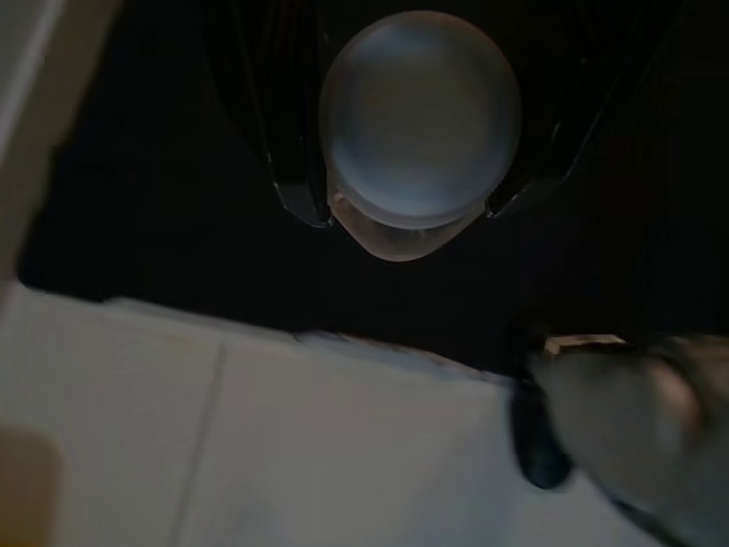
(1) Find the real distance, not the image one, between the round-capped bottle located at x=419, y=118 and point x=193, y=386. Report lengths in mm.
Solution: They're about 588 mm apart.
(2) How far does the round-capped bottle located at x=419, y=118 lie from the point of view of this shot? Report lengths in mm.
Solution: Roughly 83 mm from the viewpoint.
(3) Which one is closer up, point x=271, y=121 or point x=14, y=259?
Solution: Point x=271, y=121 is closest.
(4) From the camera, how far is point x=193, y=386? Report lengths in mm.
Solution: Roughly 603 mm from the viewpoint.
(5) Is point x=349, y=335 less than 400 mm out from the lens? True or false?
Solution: False
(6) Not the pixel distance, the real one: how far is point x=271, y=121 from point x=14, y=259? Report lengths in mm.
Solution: approx 700 mm
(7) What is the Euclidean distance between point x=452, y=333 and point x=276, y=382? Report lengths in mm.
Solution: Around 224 mm.
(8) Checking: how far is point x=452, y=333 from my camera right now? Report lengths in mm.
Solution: It's roughly 602 mm from the lens.
